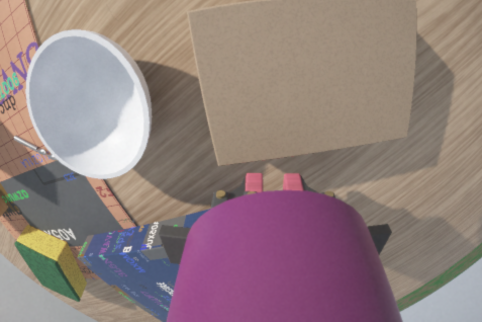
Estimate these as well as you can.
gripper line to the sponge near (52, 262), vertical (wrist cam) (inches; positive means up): -4.4
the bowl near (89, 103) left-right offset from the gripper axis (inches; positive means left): +4.6
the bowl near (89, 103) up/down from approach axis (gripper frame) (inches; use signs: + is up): +1.7
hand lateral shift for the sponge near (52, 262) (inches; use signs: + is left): +8.8
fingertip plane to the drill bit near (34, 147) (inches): 0.4
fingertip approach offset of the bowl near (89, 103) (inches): 0.6
